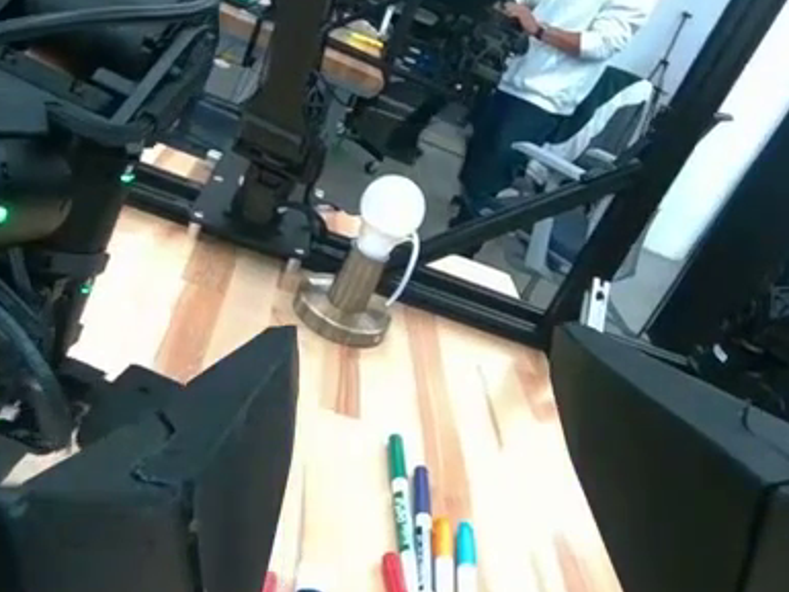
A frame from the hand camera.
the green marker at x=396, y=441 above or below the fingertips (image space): below
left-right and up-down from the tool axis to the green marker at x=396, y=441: right by 0.01 meters, down by 0.26 meters
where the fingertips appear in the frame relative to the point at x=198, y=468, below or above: above
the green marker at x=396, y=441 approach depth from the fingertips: 0.33 meters
